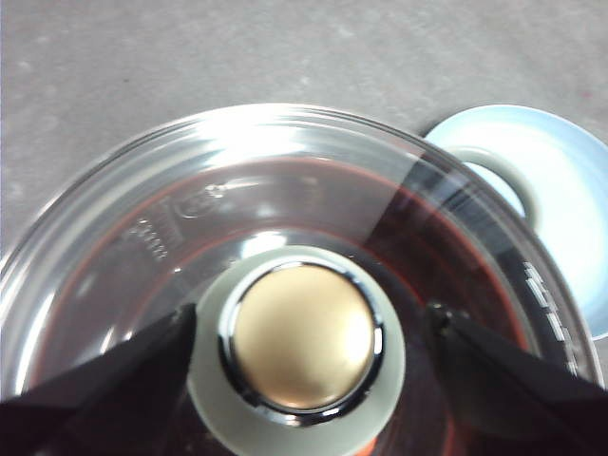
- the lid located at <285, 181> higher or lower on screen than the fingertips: higher
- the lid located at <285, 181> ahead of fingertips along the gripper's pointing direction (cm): 10.1
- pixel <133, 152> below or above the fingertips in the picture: above
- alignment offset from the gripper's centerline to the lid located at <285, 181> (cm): left by 1.3 / up by 1.7
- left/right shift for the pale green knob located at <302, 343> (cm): left by 0.2
